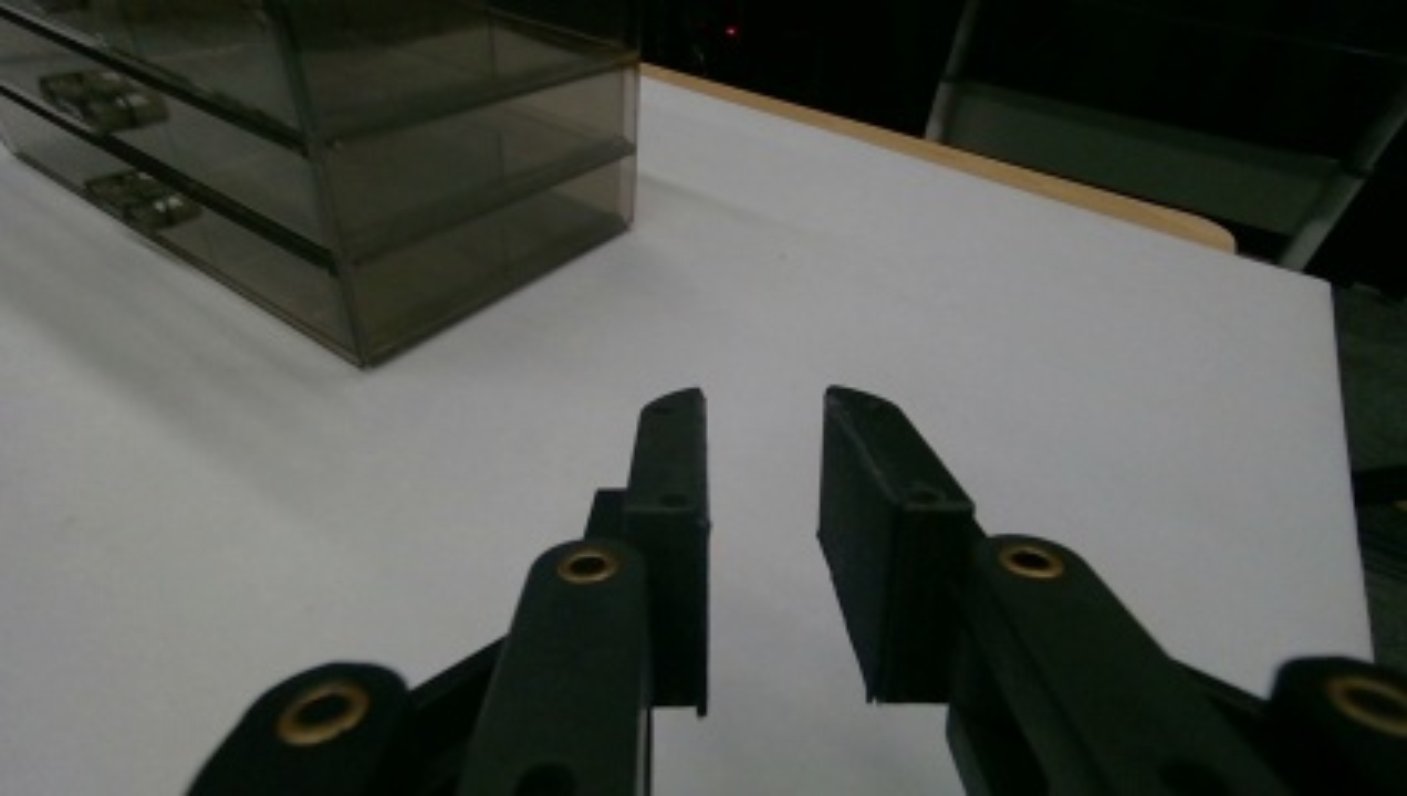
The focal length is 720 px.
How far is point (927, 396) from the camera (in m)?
0.23
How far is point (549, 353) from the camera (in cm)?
23.3
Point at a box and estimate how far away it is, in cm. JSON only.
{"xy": [333, 150], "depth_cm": 18.1}
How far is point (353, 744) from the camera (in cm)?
5.1
